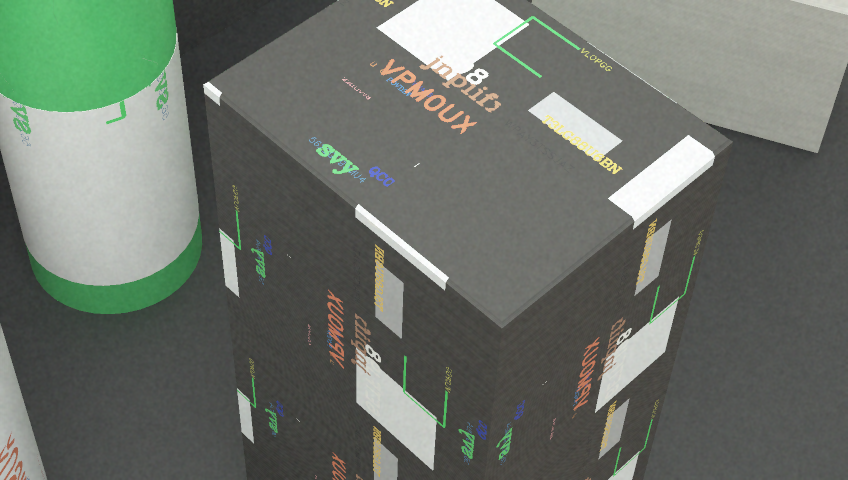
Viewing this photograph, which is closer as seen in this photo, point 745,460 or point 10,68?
point 10,68

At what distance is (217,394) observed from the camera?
0.49 m

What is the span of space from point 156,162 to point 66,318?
7.1 cm

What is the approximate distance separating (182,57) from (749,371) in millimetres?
233

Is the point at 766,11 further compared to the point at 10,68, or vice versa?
the point at 766,11

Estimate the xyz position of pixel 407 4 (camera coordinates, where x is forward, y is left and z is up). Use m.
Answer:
(0.348, 0.004, 0.052)

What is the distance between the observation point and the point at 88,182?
45.6 centimetres

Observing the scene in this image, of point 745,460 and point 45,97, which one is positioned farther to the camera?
point 745,460

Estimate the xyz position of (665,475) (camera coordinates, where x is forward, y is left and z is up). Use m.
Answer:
(0.474, -0.072, -0.070)

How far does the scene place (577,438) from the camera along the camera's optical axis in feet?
1.21

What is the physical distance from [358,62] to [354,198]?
0.124 feet

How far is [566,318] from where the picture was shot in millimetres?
316

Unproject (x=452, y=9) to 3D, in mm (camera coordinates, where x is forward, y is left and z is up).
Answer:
(347, -6, 50)

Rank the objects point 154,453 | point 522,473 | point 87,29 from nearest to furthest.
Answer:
1. point 522,473
2. point 87,29
3. point 154,453

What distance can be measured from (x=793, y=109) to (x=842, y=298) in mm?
70

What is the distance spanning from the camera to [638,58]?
0.55 meters

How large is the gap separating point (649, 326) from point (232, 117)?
10.5 centimetres

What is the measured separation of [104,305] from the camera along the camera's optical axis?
0.50 m

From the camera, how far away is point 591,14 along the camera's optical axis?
0.55 metres

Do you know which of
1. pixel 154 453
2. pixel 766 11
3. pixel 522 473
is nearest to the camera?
pixel 522 473

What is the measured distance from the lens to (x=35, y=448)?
430mm

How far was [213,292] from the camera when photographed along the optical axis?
0.51m

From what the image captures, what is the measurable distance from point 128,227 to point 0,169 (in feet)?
0.29
